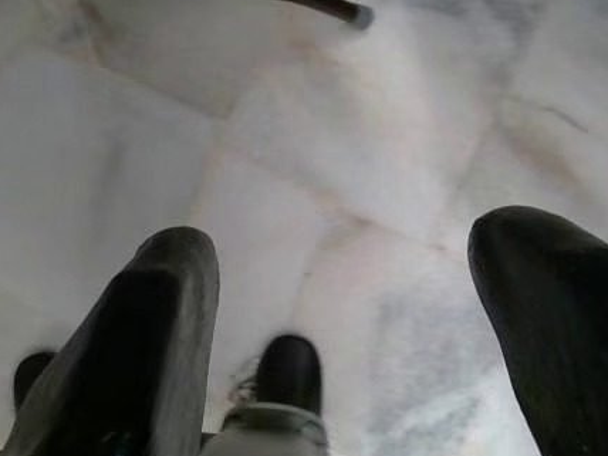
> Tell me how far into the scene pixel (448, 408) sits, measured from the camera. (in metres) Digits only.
0.645
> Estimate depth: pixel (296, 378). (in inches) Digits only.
24.5
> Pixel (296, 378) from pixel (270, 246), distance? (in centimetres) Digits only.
14.8
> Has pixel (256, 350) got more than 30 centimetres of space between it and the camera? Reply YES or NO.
YES
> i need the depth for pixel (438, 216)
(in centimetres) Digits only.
66.8
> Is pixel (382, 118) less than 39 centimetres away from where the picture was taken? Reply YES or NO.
NO
